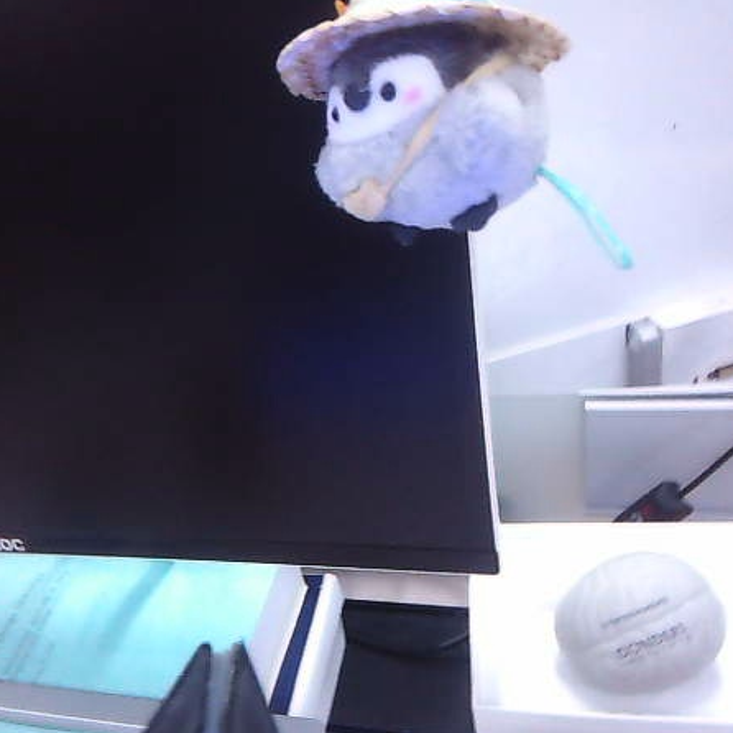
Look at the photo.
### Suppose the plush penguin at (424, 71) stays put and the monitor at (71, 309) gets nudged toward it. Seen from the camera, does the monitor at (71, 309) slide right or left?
Right.

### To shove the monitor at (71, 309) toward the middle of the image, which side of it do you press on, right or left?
Left.

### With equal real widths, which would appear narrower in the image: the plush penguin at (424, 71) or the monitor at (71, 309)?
The monitor.

